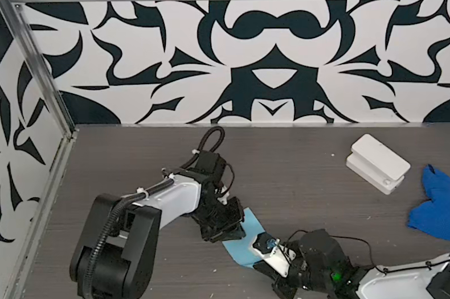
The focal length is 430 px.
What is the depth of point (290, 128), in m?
1.29
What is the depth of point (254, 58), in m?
1.12
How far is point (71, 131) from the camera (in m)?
1.26
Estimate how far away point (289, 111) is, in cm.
126.0
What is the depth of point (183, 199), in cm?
71.6
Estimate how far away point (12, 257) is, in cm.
102.6
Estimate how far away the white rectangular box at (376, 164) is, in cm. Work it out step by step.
Edge pixels: (350, 146), (403, 181)
Actual size ≈ 15.8 cm
Size in the image = √((403 − 350)² + (181 − 146)²) = 64 px
Depth = focal length × actual size ÷ size in the image = 430 × 15.8 ÷ 64 = 106.2 cm
